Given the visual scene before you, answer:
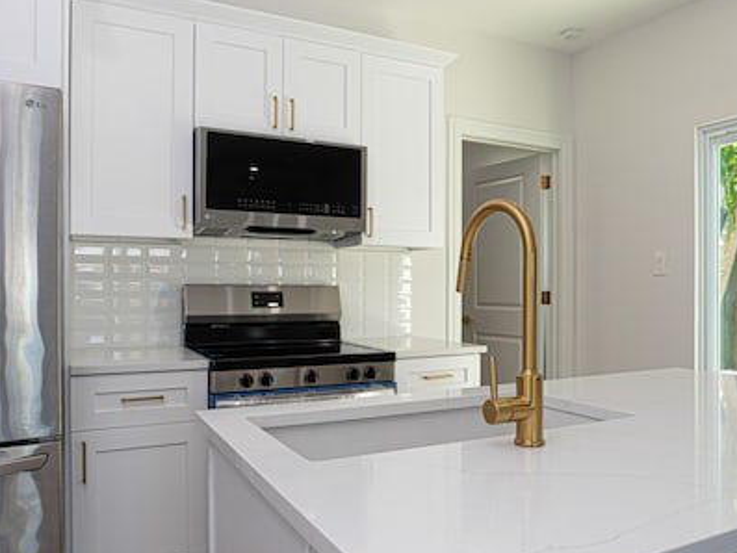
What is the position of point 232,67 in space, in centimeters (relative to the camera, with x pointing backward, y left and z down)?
(-280, 56, -87)

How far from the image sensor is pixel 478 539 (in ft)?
2.23

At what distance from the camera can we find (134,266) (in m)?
2.94

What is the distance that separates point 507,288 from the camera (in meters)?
4.41

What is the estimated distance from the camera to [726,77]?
3.20 metres

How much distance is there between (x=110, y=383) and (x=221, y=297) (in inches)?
30.6

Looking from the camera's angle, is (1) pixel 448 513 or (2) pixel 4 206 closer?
(1) pixel 448 513

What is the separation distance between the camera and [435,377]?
2.95 meters

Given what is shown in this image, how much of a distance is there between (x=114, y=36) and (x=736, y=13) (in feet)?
9.35

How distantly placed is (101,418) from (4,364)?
1.46 feet

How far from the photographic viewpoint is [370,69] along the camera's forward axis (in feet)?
10.2

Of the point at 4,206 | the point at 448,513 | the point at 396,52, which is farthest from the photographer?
the point at 396,52

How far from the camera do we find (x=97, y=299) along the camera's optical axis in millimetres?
2874

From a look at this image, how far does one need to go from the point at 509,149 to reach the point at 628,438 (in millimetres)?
3463

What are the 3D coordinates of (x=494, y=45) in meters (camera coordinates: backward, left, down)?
(-3.91, -0.76, -1.38)

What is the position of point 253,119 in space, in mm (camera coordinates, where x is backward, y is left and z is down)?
(-2846, 488, -669)

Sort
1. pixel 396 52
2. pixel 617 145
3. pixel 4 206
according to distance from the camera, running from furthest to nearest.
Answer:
1. pixel 617 145
2. pixel 396 52
3. pixel 4 206

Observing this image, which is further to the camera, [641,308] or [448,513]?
[641,308]

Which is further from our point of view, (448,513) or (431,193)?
(431,193)

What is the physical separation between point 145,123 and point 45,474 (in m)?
1.35

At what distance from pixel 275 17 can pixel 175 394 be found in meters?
1.61

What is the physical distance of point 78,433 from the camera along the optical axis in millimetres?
2304

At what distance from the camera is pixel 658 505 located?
30.5 inches
